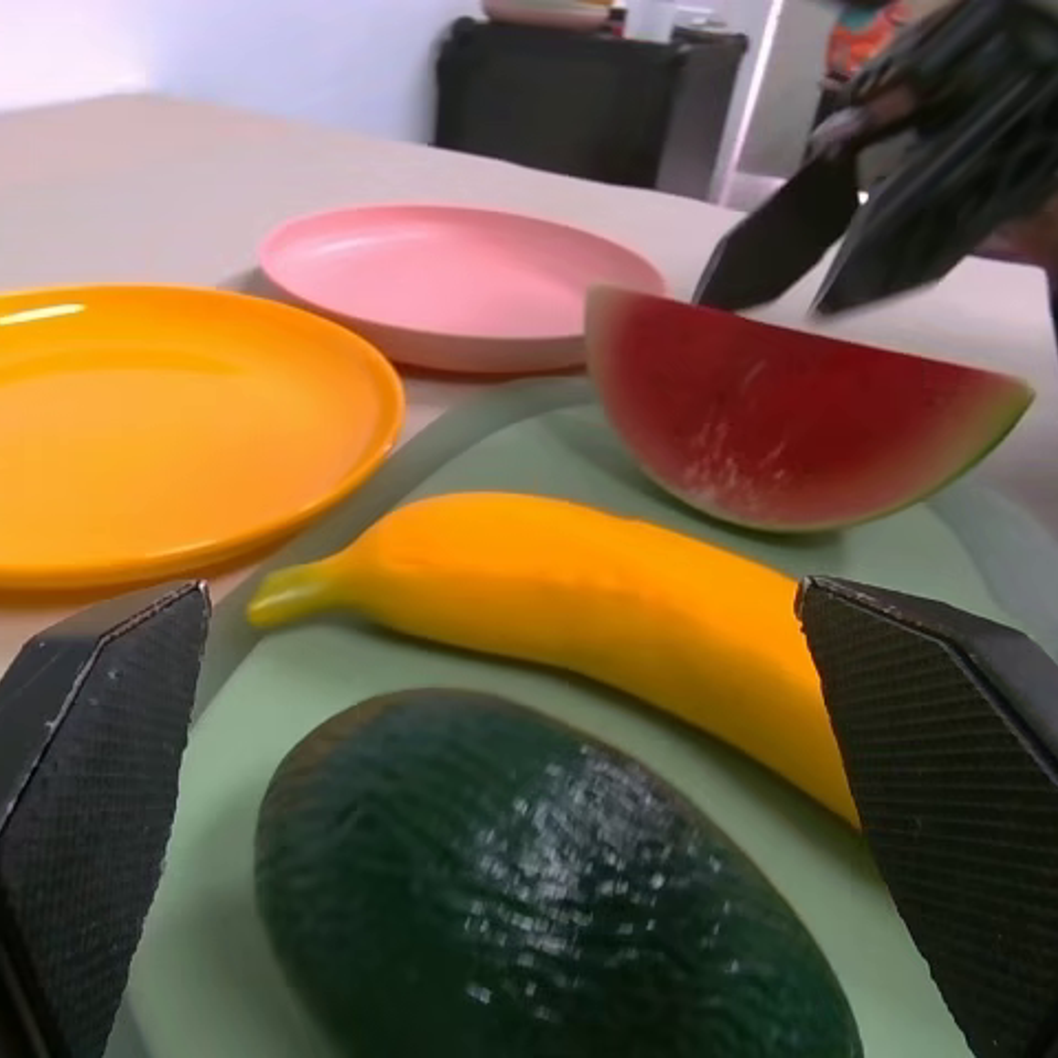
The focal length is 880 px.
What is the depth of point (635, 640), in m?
0.185
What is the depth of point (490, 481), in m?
0.277
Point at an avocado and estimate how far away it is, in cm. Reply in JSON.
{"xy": [549, 891], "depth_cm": 10.3}
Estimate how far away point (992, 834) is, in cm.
6.8
